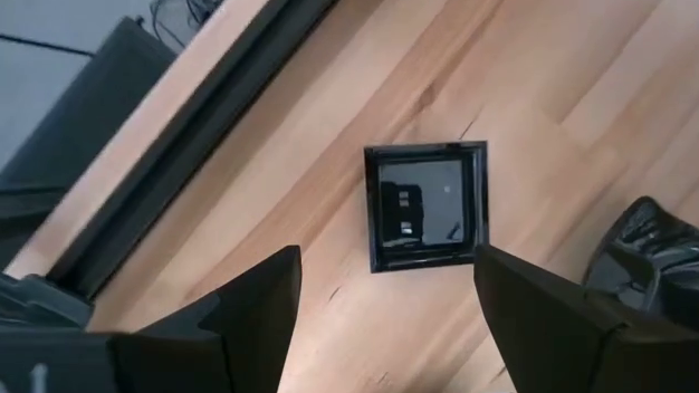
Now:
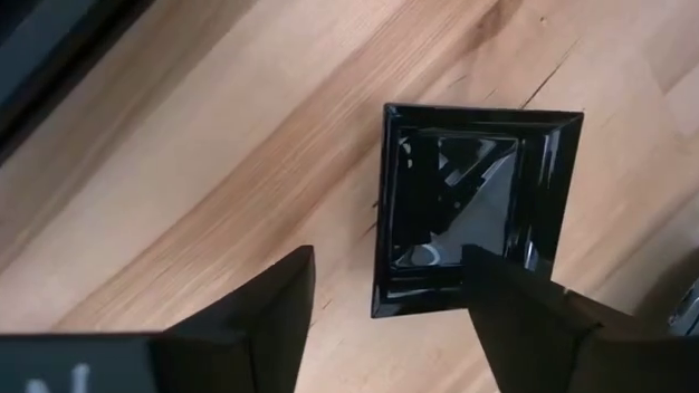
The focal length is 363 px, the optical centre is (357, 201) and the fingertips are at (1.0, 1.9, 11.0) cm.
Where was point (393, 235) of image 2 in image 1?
[381, 225]
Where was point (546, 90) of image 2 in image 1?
[471, 130]
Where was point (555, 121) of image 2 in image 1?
[470, 147]
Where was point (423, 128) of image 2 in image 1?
[393, 159]
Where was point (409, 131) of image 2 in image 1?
[384, 161]
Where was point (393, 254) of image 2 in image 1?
[384, 238]
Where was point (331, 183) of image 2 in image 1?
[343, 196]
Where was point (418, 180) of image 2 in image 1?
[392, 189]
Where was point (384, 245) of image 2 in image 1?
[376, 233]
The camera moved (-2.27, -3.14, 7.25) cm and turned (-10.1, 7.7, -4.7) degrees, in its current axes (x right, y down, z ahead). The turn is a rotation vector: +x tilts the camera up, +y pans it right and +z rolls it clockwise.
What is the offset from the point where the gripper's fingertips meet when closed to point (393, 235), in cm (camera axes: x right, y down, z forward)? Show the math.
In image 1: (381, 225)
Lens distortion: small
With the camera's turn undone = (381, 225) rotated by (10.1, -7.7, 4.7) degrees = (333, 161)
Parallax in y = 161 − 235 = -74 px
Pixels from centre = 161 − 201 = -40 px
Depth = (focal length × move down − pixels from centre × move ahead) ÷ parallax = (363 × (-3.14) − (-40) × 7.25) ÷ (-74) = (-1139.82 − (-290)) ÷ (-74) = -849.82 ÷ (-74) = 11.5 cm
Right of the camera = (x − centre x) × depth ÷ focal length = (393 − 357) × 11.5 ÷ 363 = 1.1 cm
Down from the camera = (y − centre y) × depth ÷ focal length = (235 − 201) × 11.5 ÷ 363 = 1.1 cm
Offset = (right, down, depth) − fingertips = (1.1, 1.1, 11.5) − (1.0, 1.9, 11.0) = (0.1, -0.8, 0.5) cm
Would closing now pinch that exact spot? maybe
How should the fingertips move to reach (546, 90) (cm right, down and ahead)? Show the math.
In image 1: (471, 130)
Lens distortion: small
With the camera's turn undone = (471, 130) rotated by (10.1, -7.7, 4.7) degrees = (431, 72)
Parallax in x = 431 − 546 = -115 px
Pixels from centre = 431 − 357 = 74 px
Depth = (focal length × move right − pixels from centre × move ahead) ÷ parallax = (363 × (-2.27) − 74 × 7.25) ÷ (-115) = (-824.01 − 536.5) ÷ (-115) = -1360.51 ÷ (-115) = 11.8 cm
Right of the camera = (x − centre x) × depth ÷ focal length = (546 − 357) × 11.8 ÷ 363 = 6.1 cm
Down from the camera = (y − centre y) × depth ÷ focal length = (90 − 201) × 11.8 ÷ 363 = -3.6 cm
Offset = (right, down, depth) − fingertips = (6.1, -3.6, 11.8) − (1.0, 1.9, 11.0) = (5.1, -5.5, 0.8) cm
Would closing now pinch that exact spot? no
